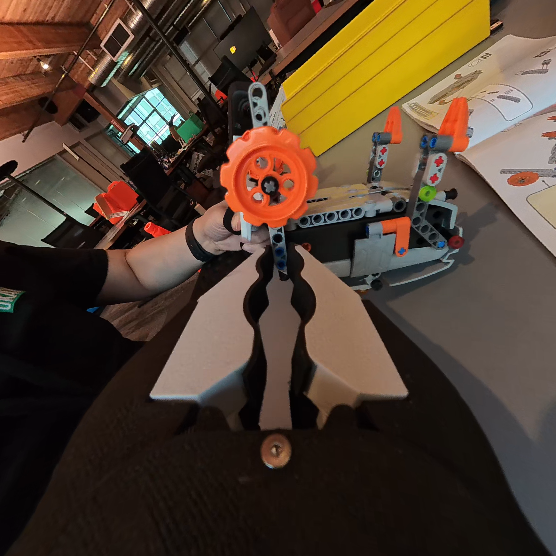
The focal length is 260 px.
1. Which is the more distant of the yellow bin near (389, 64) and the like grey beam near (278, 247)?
From the camera's viewpoint, the farther of the yellow bin near (389, 64) and the like grey beam near (278, 247) is the yellow bin.
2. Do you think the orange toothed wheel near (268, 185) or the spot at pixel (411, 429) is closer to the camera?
Of the orange toothed wheel near (268, 185) and the spot at pixel (411, 429), the lower depth value goes to the spot at pixel (411, 429).
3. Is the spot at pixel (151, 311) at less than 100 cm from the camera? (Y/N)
N.
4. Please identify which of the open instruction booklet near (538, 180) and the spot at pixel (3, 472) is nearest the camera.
Measured from the camera, the closer of the open instruction booklet near (538, 180) and the spot at pixel (3, 472) is the open instruction booklet near (538, 180).
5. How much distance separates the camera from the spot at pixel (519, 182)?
The range from the camera to the spot at pixel (519, 182) is 17.3 cm.
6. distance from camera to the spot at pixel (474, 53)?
The depth of the spot at pixel (474, 53) is 32.6 cm.
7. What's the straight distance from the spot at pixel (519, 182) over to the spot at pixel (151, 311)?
The distance of the spot at pixel (519, 182) from the spot at pixel (151, 311) is about 280.0 cm.
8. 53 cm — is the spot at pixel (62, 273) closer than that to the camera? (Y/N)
Y.
